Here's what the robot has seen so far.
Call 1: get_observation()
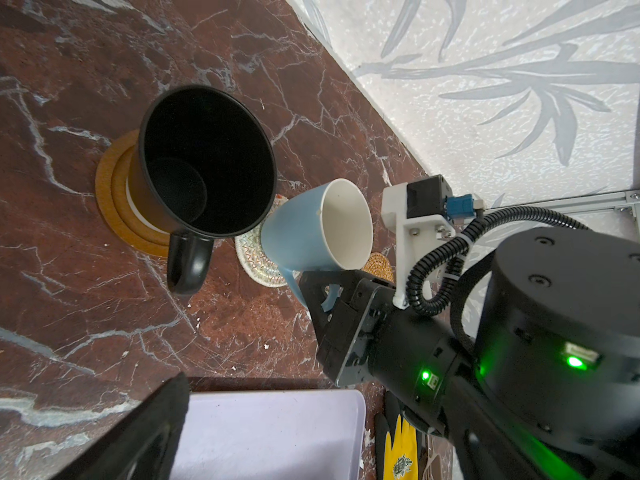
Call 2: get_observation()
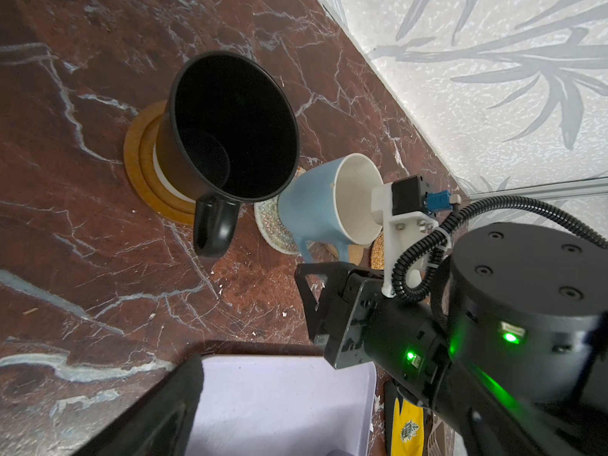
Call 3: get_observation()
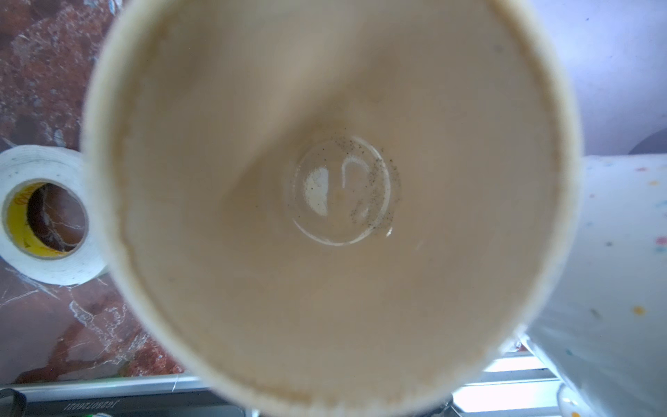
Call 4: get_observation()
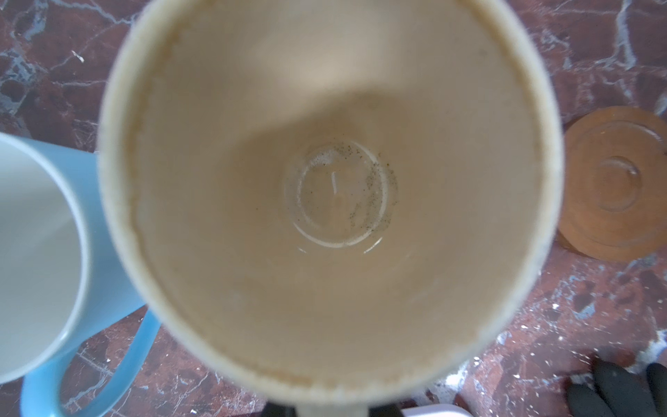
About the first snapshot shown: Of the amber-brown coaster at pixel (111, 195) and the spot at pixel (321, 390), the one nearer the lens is the amber-brown coaster at pixel (111, 195).
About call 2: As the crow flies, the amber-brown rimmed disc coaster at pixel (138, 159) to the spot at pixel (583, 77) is 68.1 cm.
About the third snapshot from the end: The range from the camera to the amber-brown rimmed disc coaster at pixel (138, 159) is 22.1 cm.
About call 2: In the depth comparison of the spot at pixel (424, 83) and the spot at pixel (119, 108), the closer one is the spot at pixel (119, 108).
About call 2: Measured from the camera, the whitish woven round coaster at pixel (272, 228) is 30.2 cm away.
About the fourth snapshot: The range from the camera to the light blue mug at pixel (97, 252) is 8.3 cm.
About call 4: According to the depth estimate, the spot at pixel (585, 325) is 19.0 cm from the camera.
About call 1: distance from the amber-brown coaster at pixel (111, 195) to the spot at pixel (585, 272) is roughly 28.5 cm
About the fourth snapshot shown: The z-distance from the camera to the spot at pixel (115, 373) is 12.3 cm.
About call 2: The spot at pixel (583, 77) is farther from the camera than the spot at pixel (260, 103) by 20.6 cm.
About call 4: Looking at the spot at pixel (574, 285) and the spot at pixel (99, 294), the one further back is the spot at pixel (574, 285).
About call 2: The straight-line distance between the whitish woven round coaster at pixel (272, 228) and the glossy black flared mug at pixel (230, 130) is 10.9 cm.
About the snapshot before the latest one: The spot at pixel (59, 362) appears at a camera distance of 15.3 cm.
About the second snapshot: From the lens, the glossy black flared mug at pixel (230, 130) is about 23.8 cm away.
